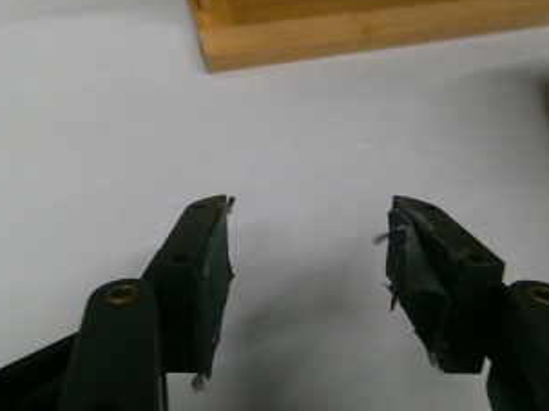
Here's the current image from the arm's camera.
the spot at x=468, y=44 range from camera: 0.205 metres
the spot at x=471, y=196 vs the spot at x=308, y=404 nearer camera: The spot at x=308, y=404
distance from camera to the spot at x=6, y=359: 0.109 metres
